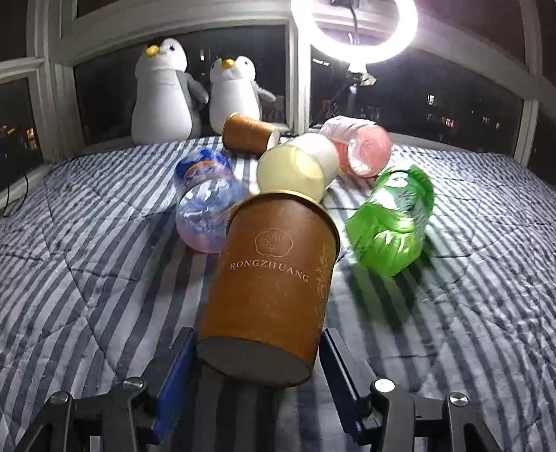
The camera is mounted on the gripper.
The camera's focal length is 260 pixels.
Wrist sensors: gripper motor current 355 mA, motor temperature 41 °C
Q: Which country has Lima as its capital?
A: Peru
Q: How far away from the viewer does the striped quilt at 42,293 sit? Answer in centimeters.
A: 16.3cm
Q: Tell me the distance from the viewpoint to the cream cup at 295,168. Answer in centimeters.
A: 26.0cm
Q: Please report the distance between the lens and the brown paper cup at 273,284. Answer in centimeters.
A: 9.8cm
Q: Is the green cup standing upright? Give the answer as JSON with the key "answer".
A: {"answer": "no"}
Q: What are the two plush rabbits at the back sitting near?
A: They are penguins rather than rabbits, and they sit near the window.
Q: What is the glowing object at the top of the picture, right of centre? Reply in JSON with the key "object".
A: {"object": "ring light"}
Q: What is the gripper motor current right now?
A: The gripper motor current is 355 mA.
